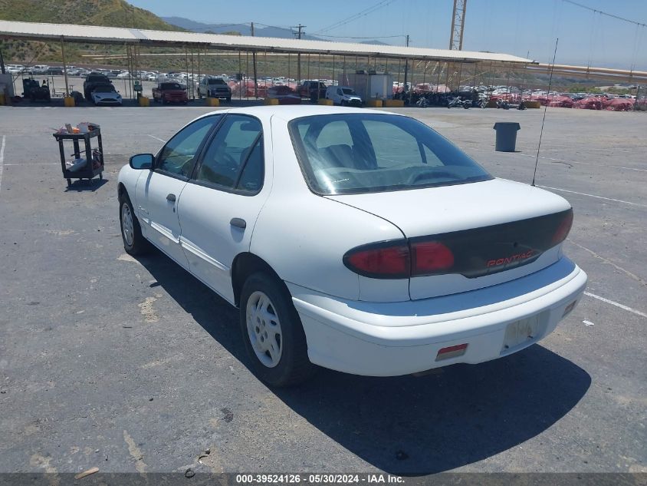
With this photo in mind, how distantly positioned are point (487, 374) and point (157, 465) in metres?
2.15

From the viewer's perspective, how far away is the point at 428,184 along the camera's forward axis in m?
3.39

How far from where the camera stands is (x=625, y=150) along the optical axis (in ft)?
60.0

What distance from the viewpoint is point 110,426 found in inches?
119

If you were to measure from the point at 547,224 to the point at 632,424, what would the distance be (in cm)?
123

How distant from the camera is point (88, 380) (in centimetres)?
349

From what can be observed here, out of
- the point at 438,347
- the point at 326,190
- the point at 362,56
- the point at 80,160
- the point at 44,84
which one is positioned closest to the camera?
the point at 438,347

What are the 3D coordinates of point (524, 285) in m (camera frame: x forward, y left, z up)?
(3.10, -1.15, -0.24)

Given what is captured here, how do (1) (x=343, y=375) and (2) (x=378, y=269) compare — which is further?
(1) (x=343, y=375)

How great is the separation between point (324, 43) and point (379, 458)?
46.4m

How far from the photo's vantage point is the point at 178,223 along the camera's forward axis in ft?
14.2

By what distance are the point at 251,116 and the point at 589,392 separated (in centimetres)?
293

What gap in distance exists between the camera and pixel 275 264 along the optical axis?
10.1 feet

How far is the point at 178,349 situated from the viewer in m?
3.91

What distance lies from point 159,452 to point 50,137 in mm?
17458

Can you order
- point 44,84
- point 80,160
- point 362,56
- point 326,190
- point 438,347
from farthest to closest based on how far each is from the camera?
point 362,56
point 44,84
point 80,160
point 326,190
point 438,347

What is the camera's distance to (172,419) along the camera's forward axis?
10.2 ft

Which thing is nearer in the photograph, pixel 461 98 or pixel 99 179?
pixel 99 179

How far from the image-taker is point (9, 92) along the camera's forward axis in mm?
35171

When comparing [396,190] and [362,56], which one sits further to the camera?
[362,56]

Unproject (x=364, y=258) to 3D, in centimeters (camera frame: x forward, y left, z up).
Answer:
(267, -20, -8)

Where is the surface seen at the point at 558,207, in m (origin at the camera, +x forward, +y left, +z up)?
(3.31, -1.43, 0.21)

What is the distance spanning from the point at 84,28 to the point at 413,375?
134ft
